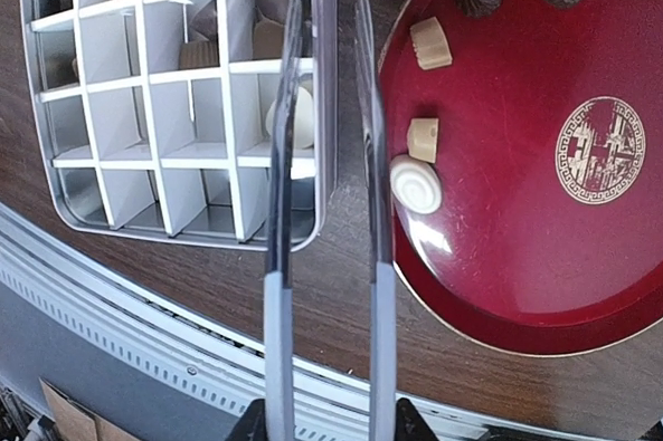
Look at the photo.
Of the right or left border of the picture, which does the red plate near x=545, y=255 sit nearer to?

right

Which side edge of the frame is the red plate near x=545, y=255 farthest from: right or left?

left

